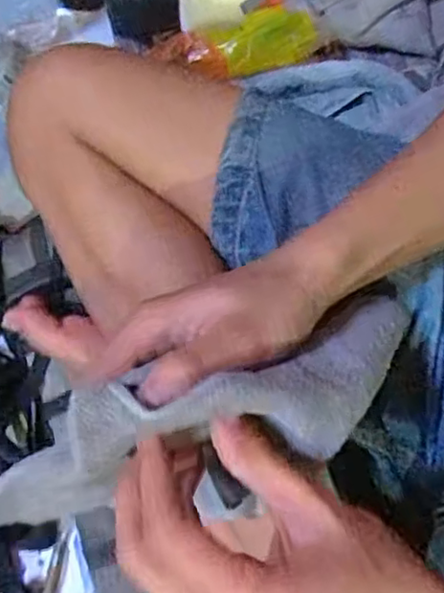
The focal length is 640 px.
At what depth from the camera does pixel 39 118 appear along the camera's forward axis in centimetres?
42.9

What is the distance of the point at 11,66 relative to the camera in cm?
54.2

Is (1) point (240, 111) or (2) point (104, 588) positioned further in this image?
(2) point (104, 588)

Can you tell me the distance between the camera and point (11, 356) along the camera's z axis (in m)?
0.540

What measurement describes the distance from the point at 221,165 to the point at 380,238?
133 millimetres

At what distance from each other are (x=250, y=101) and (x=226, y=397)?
257 millimetres

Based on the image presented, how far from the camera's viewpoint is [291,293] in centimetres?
30.2

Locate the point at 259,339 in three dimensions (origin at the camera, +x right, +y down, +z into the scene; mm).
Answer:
(16, 18, 286)

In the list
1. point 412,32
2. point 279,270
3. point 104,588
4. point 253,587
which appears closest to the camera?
point 253,587

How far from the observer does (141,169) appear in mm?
434

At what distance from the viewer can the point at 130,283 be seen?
436 mm

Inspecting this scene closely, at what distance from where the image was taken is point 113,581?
1.595ft

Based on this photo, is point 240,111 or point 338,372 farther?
point 240,111

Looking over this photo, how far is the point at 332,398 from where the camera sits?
288 millimetres

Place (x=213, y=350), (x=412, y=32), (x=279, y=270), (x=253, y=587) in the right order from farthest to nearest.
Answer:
(x=412, y=32) → (x=279, y=270) → (x=213, y=350) → (x=253, y=587)

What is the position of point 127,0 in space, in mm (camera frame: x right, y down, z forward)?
(-85, -267, 546)

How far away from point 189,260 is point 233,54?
0.722 ft

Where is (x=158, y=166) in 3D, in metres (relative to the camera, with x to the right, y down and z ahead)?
(-0.044, -0.091, 0.435)

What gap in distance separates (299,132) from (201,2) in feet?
1.023

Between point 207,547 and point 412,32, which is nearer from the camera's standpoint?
point 207,547

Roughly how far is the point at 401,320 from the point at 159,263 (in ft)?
0.530

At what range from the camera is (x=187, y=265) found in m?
0.434

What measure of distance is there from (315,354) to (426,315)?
0.127 m
